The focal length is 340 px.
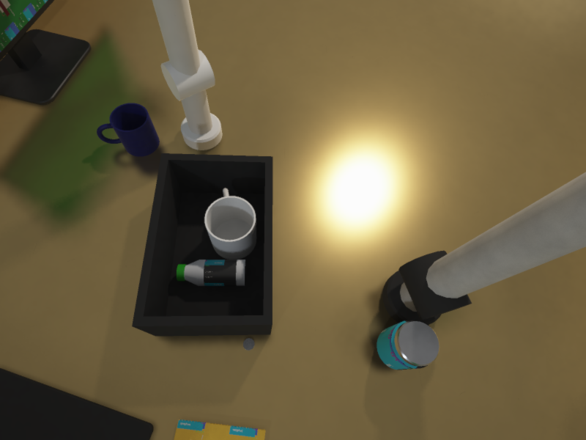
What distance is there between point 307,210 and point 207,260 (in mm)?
234

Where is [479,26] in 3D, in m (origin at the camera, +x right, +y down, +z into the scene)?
(0.571, -0.593, 1.041)

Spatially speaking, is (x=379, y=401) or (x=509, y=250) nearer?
(x=509, y=250)

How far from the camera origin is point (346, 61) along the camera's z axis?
92.7 centimetres

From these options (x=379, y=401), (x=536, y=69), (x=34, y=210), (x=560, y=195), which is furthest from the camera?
(x=536, y=69)

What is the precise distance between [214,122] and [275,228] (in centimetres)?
27.8

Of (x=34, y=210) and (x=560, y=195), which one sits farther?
(x=34, y=210)

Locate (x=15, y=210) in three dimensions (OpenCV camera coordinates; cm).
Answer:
(-54.7, -1.8, 66.9)

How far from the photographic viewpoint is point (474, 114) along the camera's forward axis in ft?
2.89

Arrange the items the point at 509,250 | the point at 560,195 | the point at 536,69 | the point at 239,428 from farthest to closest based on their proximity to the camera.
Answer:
the point at 536,69
the point at 239,428
the point at 509,250
the point at 560,195

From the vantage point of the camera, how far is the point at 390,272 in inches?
26.71

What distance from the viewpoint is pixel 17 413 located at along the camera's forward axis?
519 mm

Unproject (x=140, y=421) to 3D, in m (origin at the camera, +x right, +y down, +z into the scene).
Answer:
(-0.238, 0.313, 0.529)

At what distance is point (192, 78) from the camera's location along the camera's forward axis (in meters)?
0.60

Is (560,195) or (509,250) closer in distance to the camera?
(560,195)

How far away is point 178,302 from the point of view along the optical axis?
617 mm

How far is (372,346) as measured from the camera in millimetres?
615

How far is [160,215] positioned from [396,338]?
1.407 feet

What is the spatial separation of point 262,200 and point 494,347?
1.729ft

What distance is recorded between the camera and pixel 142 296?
1.652 feet

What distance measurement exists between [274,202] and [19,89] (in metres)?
0.65

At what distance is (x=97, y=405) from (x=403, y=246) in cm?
60.9

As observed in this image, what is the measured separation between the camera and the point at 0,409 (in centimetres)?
52.0
